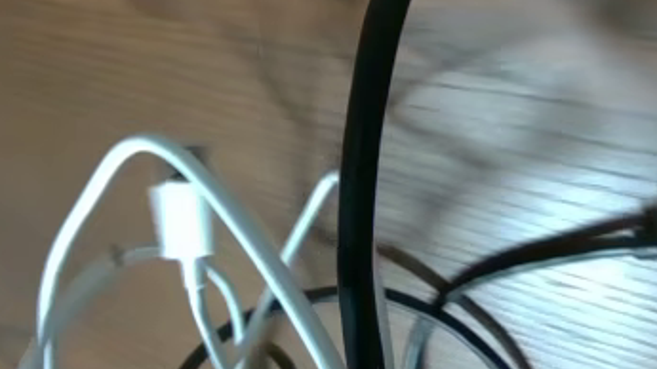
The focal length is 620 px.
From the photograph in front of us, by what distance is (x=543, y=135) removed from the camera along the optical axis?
0.451 feet

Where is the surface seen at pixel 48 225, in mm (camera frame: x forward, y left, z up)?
(267, 117, -17)

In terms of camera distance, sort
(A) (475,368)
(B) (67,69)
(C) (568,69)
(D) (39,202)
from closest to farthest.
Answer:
1. (C) (568,69)
2. (A) (475,368)
3. (B) (67,69)
4. (D) (39,202)

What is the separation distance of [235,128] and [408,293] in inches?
2.79

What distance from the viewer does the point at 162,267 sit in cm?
24.1

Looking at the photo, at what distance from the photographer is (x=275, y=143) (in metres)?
0.180

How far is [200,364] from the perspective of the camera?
0.269 meters

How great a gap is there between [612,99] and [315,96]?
0.242ft

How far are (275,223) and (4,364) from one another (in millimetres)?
271

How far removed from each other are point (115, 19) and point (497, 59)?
11.4 centimetres

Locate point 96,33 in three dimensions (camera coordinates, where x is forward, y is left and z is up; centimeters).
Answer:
(19.4, 6.9, 4.5)

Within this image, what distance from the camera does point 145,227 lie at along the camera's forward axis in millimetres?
233

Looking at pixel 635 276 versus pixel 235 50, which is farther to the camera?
pixel 235 50

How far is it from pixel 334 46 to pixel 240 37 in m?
0.028

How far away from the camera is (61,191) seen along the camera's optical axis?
0.248 meters

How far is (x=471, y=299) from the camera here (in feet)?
0.564

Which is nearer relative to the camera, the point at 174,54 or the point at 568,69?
the point at 568,69

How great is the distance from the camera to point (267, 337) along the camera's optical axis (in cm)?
24.9

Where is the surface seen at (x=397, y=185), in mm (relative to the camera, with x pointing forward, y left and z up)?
(165, -19, 0)

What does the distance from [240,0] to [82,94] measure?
0.079 meters

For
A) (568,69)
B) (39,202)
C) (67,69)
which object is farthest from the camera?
(39,202)

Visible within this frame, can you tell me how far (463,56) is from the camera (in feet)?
0.453

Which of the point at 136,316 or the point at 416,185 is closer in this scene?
the point at 416,185
